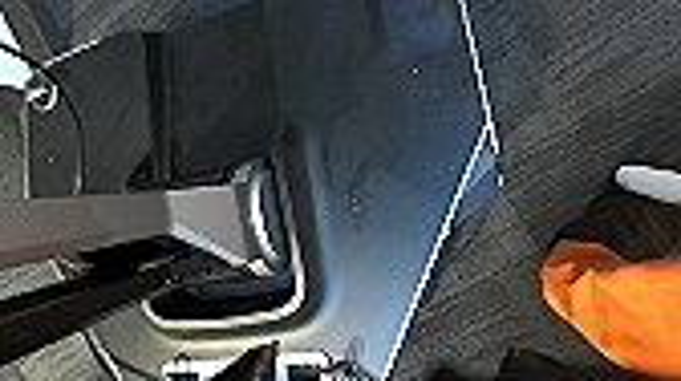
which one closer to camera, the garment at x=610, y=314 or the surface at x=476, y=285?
Closer: the garment at x=610, y=314
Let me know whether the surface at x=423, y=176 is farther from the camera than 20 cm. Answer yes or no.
yes
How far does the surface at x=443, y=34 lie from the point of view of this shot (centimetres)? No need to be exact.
The camera is 39 cm from the surface at x=443, y=34.
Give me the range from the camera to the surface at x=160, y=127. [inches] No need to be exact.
Roughly 20 in.
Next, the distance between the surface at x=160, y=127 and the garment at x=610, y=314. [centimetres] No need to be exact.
The distance is about 60 cm.
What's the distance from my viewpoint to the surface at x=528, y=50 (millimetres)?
Its depth is about 628 mm.
